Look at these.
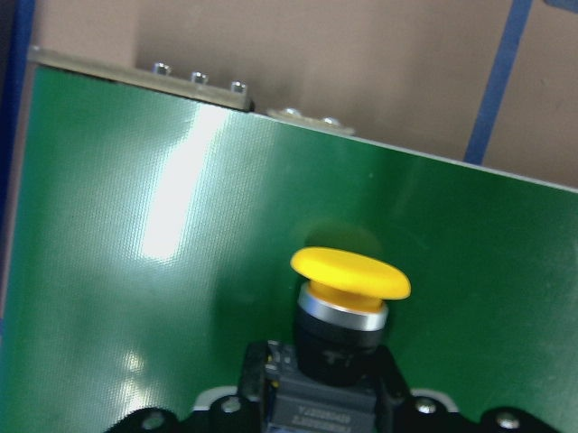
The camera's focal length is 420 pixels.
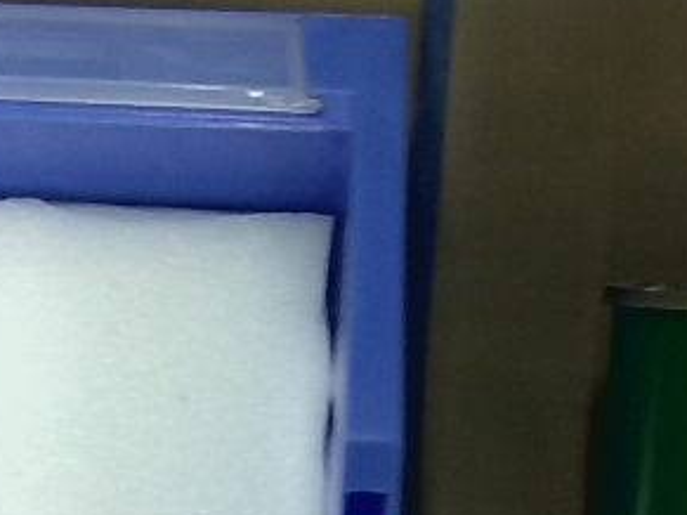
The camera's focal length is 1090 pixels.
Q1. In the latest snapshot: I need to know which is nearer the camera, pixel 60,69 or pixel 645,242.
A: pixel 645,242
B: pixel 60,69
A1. B

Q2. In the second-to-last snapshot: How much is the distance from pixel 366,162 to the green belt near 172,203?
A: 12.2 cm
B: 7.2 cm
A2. B

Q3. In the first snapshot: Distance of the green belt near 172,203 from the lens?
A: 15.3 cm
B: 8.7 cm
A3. A

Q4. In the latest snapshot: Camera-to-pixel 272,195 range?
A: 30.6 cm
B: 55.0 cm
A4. A

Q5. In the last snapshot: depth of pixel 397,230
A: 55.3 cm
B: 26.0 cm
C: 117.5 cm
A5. B

